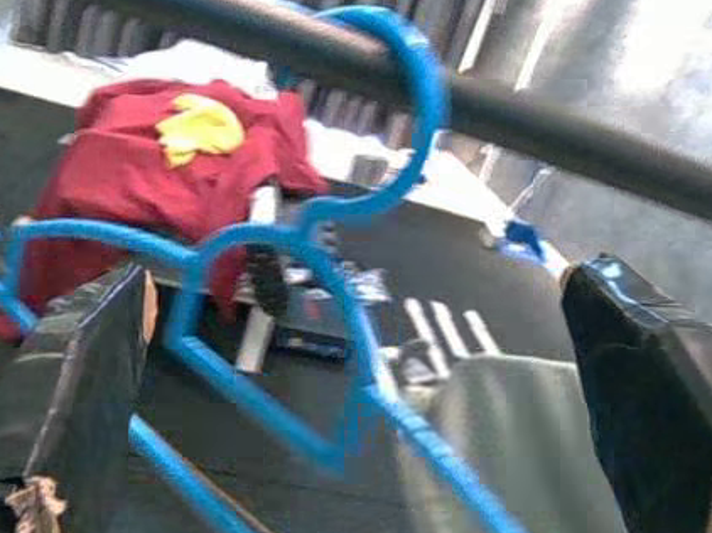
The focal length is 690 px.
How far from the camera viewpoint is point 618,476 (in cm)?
9.0

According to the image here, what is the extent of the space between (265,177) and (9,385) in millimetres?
1195

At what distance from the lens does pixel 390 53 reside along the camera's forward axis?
0.202 m

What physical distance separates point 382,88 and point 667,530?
0.513 feet

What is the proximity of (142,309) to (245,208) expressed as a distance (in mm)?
1141

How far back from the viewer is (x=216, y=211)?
1.223 m

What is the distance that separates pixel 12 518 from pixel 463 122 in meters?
0.188

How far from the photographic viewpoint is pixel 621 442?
90 millimetres

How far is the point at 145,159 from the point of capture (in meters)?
1.239

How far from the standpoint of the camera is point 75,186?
1.169 m

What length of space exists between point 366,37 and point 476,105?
0.140 feet

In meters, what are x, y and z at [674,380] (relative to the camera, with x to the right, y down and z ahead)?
(0.035, 0.012, 0.079)

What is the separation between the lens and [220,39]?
0.200 meters

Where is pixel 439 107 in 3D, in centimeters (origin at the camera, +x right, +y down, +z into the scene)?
(2.5, -4.8, 20.4)

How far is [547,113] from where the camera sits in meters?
0.231

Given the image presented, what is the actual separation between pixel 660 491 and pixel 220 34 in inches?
6.62

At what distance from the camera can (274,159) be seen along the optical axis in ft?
4.383

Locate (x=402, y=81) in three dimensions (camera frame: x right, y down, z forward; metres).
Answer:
(0.014, -0.057, 0.207)
